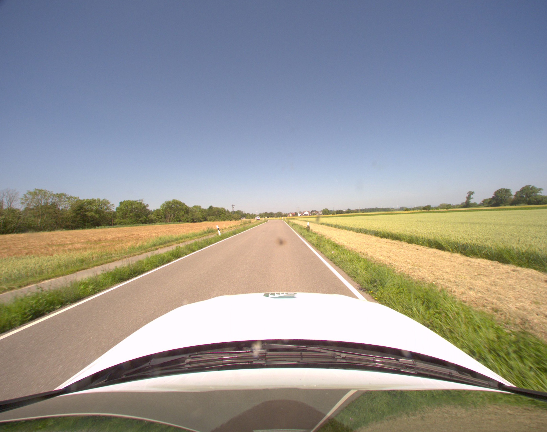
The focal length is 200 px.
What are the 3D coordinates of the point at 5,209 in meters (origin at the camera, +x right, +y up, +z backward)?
(-79.06, 1.38, -59.54)

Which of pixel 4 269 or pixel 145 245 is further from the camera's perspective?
pixel 145 245

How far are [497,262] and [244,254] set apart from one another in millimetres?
9343

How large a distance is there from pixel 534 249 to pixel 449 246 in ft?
9.43

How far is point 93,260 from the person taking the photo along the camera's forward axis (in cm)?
1007

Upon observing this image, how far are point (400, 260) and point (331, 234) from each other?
11.1 meters

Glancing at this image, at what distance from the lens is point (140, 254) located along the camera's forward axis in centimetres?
1189

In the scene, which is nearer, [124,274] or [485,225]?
[124,274]

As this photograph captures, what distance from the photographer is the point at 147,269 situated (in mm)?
6654

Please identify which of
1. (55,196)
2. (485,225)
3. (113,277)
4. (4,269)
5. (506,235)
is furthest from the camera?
(55,196)

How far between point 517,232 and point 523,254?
7905mm

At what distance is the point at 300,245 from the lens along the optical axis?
10618mm

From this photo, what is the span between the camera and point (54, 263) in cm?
859

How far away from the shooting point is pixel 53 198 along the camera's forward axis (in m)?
72.3

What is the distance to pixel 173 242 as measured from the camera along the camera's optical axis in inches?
641

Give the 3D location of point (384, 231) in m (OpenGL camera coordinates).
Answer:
(8.37, -1.25, -16.03)

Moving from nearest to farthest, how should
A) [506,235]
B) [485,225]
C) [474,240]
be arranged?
[474,240] → [506,235] → [485,225]

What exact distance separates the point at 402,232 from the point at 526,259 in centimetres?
687

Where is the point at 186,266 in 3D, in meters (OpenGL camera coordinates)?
(-3.01, -1.70, -6.79)

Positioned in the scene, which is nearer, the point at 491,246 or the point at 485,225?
the point at 491,246

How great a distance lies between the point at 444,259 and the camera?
8.35 meters

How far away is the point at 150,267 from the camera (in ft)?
22.4

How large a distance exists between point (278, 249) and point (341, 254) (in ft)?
11.3
